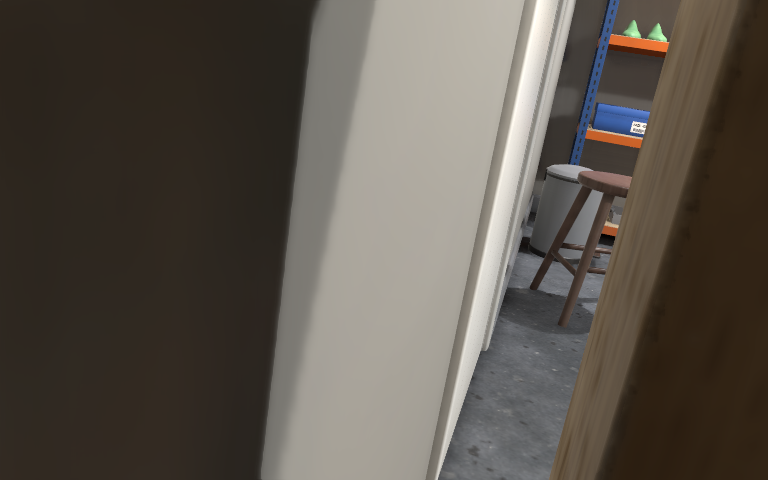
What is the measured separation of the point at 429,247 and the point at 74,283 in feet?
1.072

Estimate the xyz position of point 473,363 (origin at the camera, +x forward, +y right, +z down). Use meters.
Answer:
(1.416, 0.205, 0.283)

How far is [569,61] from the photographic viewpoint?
10.604ft

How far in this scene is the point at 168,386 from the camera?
0.127 meters

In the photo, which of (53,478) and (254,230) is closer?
(53,478)

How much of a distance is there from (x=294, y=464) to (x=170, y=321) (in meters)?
0.123

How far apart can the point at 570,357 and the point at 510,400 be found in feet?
1.168

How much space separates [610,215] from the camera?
310.4cm

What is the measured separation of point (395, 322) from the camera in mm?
354

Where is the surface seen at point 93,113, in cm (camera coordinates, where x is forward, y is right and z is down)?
(8.9, -4.2, -1.8)

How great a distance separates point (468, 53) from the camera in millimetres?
385

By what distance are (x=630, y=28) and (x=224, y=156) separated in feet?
10.198

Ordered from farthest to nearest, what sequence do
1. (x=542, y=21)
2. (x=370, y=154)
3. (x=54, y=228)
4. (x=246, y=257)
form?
(x=542, y=21) → (x=370, y=154) → (x=246, y=257) → (x=54, y=228)

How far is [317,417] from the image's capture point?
241 millimetres

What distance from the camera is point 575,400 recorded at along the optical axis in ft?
0.559

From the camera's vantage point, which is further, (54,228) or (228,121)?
(228,121)

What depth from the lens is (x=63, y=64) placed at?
8.2 centimetres

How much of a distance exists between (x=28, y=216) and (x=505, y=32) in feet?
1.713

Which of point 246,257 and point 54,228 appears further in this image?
point 246,257

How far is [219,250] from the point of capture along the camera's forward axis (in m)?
0.134

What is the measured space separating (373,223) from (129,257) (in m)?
0.156

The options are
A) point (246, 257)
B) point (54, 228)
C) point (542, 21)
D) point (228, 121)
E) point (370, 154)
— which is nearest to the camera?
point (54, 228)

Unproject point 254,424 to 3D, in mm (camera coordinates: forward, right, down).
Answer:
(178, -37, 53)
